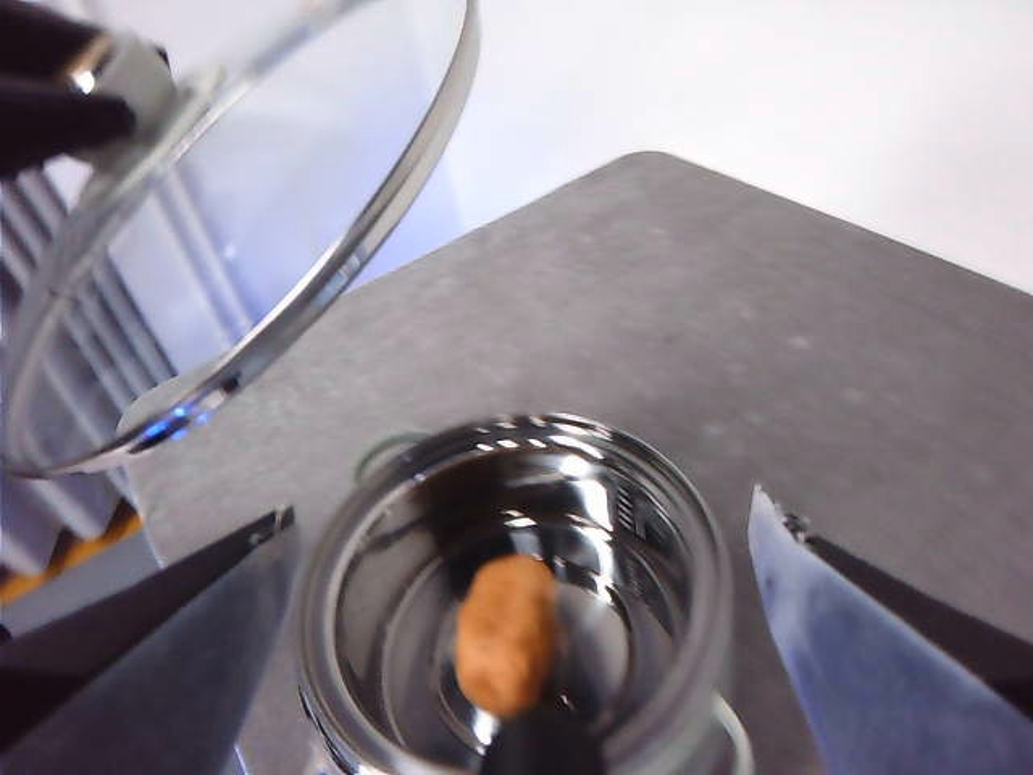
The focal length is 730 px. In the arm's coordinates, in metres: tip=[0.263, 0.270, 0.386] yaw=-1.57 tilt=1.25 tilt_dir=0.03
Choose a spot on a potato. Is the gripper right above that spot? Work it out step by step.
Potato: pixel (504, 635)
Spot straight below the gripper: below the picture
Gap right in the picture ≈ -0.034 m
Gap up in the picture ≈ 0.139 m
Picture right, in the arm's axes = (cos(yaw), sin(yaw)) = (cos(-1.57), sin(-1.57)) = (0.001, -1.000)
Picture up, in the arm's axes = (-sin(yaw), cos(yaw)) = (1.000, 0.001)
Move = gap right × picture right + gap up × picture up = -0.034 × (0.001, -1.000) + 0.139 × (1.000, 0.001) = (0.139, 0.034) m
Target = tip + move = (0.263, 0.270) + (0.139, 0.034) = (0.402, 0.304) m
Distance to move = √(0.139² + 0.034²) = 0.143 m
Lined up (within 0.02 m)? 0.143 ≥ 0.02, so no
